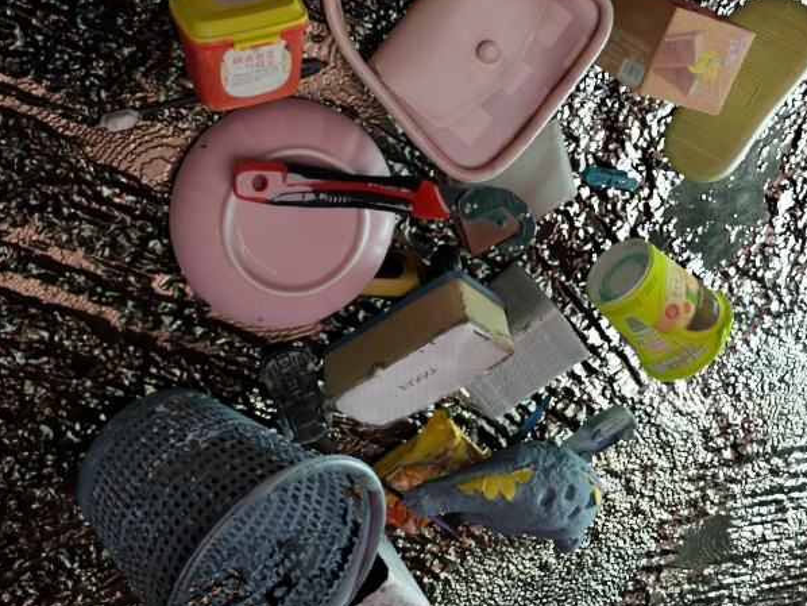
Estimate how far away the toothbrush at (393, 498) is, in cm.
121.2
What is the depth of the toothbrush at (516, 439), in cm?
131.7
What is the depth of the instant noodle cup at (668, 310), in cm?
122.9
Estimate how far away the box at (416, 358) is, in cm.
111.2
